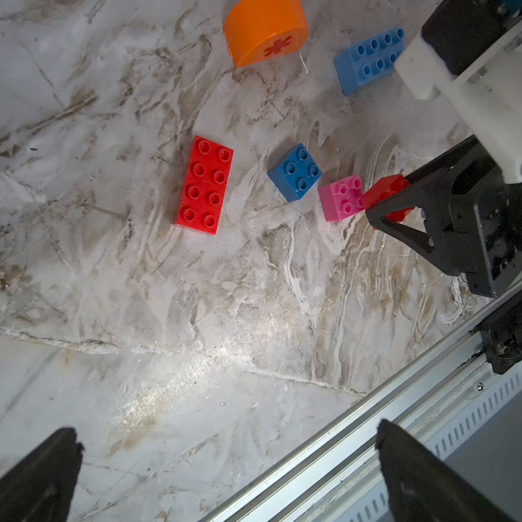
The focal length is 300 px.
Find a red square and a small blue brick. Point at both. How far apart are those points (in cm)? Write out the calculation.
Red square: at (204, 189), depth: about 23.0 cm
Small blue brick: at (366, 61), depth: about 27.1 cm
Gap in the image plane: about 18.4 cm
Depth gap = 27.1 - 23.0 = 4.1 cm
Total distance = sqrt(gap in the image plane^2 + depth gap^2) = sqrt(18.4^2 + 4.1^2) = 18.9 cm
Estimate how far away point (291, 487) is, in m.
0.297
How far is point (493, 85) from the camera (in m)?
0.155
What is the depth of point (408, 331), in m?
0.333
